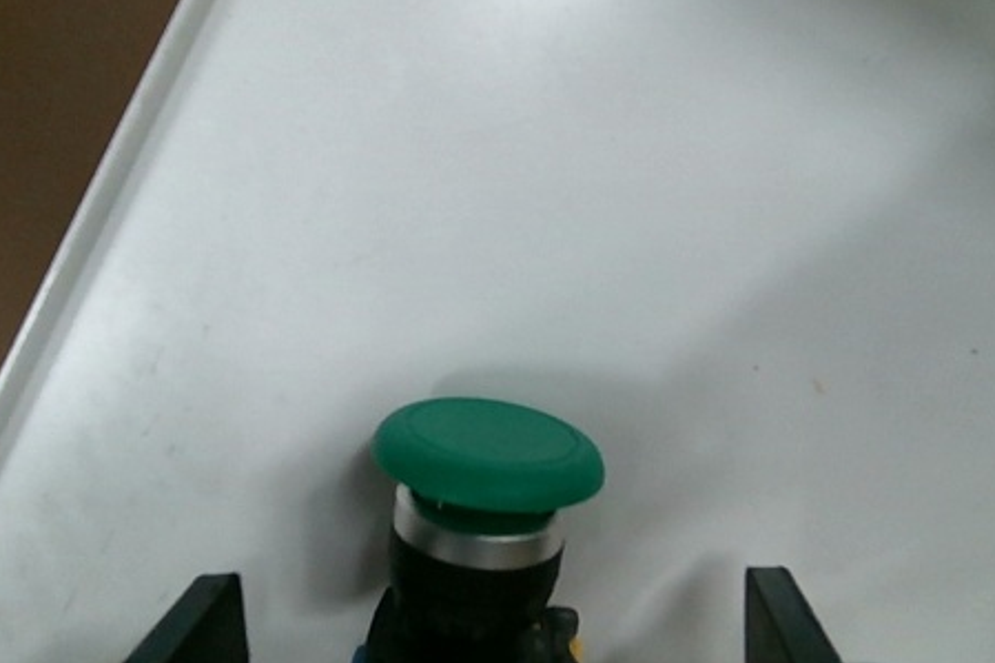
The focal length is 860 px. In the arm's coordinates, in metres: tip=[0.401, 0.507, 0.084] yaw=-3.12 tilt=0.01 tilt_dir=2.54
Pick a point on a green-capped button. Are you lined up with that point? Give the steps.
Green-capped button: pixel (475, 453)
Going straight down, the gripper lands at: (496, 590)
Gap right in the image ≈ -0.002 m
Gap up in the image ≈ 0.031 m
Image right, in the arm's axes = (cos(yaw), sin(yaw)) = (cos(-3.12), sin(-3.12)) = (-1.000, -0.022)
Image up, in the arm's axes = (-sin(yaw), cos(yaw)) = (0.022, -1.000)
Move = gap right · image right + gap up · image up = -0.002 · (-1.000, -0.022) + 0.031 · (0.022, -1.000) = (0.003, -0.031) m
Goal = tip + move = (0.401, 0.507) + (0.003, -0.031) = (0.404, 0.476) m
Length of the move = √(0.003² + (-0.031)²) = 0.031 m
Lined up (within 0.02 m)? 0.031 ≥ 0.02, so no
